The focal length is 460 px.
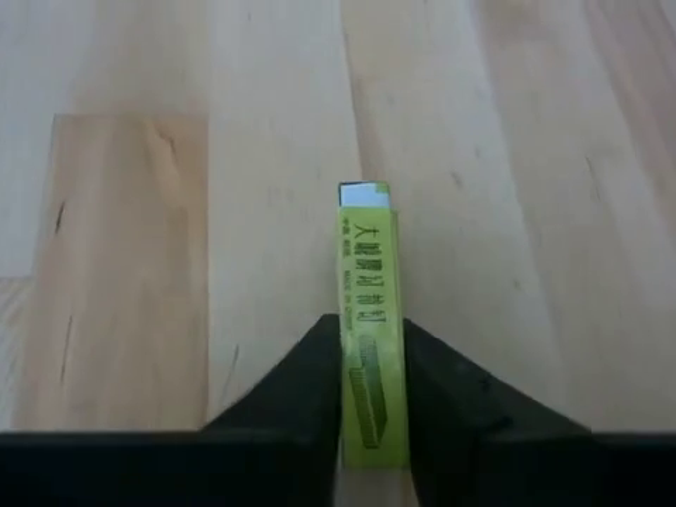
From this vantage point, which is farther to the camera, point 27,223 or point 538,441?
point 27,223

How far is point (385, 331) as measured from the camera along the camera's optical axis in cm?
9.0

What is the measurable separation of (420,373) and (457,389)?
0.011m

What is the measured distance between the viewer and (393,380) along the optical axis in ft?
0.285

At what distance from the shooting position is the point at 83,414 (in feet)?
0.428

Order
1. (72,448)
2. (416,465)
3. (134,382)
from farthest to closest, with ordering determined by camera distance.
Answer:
1. (134,382)
2. (416,465)
3. (72,448)

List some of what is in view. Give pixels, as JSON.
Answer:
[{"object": "table", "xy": [126, 211]}, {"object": "small green box", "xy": [371, 354]}]

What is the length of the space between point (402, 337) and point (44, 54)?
178mm

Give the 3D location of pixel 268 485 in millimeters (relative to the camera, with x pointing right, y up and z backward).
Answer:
(-6, -19, -36)

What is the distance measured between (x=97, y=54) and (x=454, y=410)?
187 mm

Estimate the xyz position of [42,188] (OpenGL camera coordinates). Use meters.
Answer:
(-0.102, 0.023, -0.154)

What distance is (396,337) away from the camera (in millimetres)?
90

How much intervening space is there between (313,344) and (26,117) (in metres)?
0.147

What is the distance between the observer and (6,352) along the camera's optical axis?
0.135m

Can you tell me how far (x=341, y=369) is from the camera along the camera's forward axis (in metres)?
0.086

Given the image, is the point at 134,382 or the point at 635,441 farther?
the point at 134,382

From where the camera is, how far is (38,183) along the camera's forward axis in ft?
0.507

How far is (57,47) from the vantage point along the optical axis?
175 millimetres
